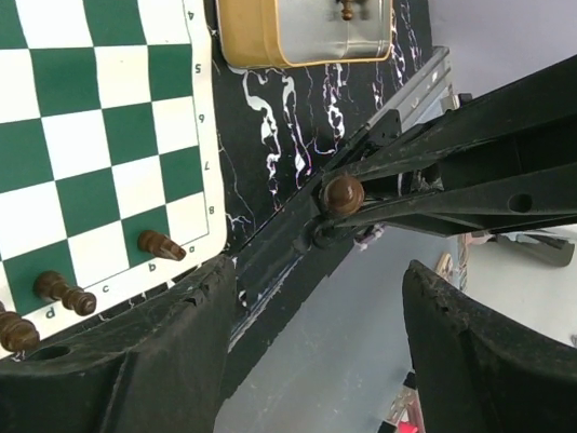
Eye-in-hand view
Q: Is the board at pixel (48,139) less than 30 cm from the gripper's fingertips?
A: yes
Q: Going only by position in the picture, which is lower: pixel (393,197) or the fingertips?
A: the fingertips
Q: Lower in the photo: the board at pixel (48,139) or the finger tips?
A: the finger tips
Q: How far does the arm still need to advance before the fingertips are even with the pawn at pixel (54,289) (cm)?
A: 5.4
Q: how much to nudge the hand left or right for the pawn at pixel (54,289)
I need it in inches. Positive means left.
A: +6.1
